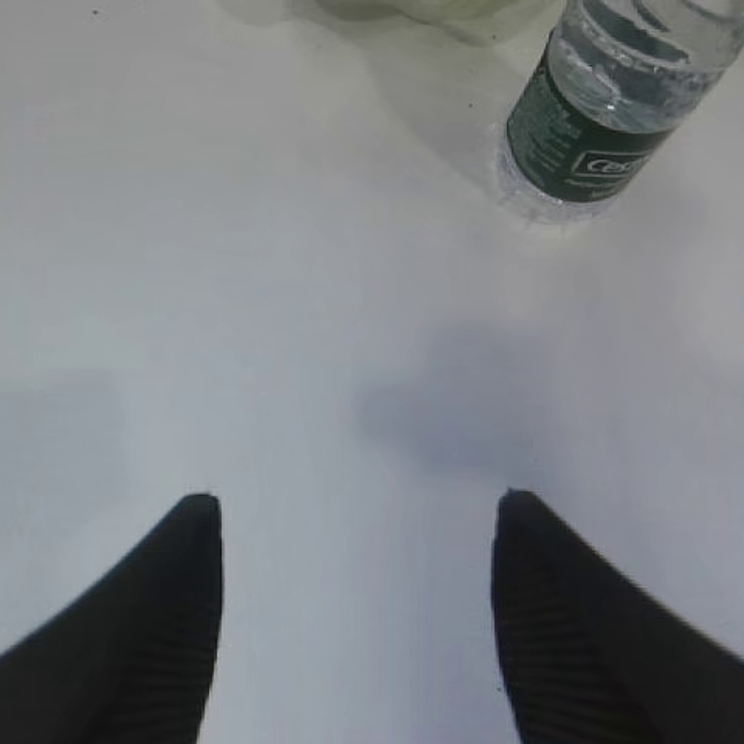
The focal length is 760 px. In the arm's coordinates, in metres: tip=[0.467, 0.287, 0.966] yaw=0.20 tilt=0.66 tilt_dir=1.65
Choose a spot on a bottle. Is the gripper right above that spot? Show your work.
Bottle: pixel (628, 65)
Where the gripper would land: (307, 563)
Gap right in the image ≈ 0.099 m
Gap up in the image ≈ 0.160 m
Image right, in the arm's axes = (cos(yaw), sin(yaw)) = (cos(0.20), sin(0.20)) = (0.980, 0.199)
Image up, in the arm's axes = (-sin(yaw), cos(yaw)) = (-0.199, 0.980)
Move = gap right * image right + gap up * image up = 0.099 * (0.980, 0.199) + 0.160 * (-0.199, 0.980) = (0.065, 0.177) m
New position = tip + move = (0.467, 0.287) + (0.065, 0.177) = (0.532, 0.464) m
Length of the move = sqrt(0.065^2 + 0.177^2) = 0.189 m
Lined up (within 0.02 m)? 0.189 >= 0.02, so no
